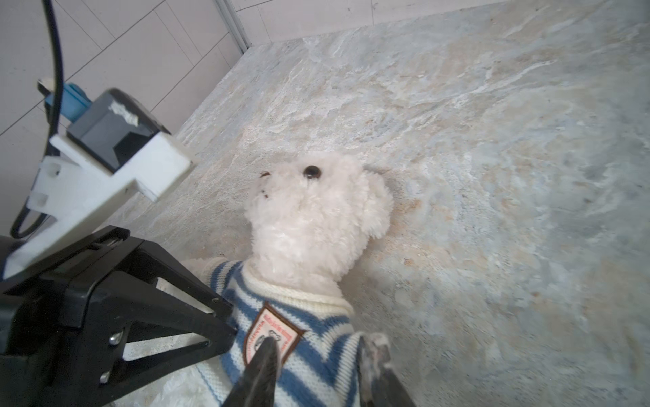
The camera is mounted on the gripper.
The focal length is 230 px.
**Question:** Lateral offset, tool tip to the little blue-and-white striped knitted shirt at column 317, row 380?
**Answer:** 0.3 centimeters to the right.

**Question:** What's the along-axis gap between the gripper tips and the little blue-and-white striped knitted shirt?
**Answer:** 1.2 centimeters.

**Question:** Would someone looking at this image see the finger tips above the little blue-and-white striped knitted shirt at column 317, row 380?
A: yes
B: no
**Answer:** A

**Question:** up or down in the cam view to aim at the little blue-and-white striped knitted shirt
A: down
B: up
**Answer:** A

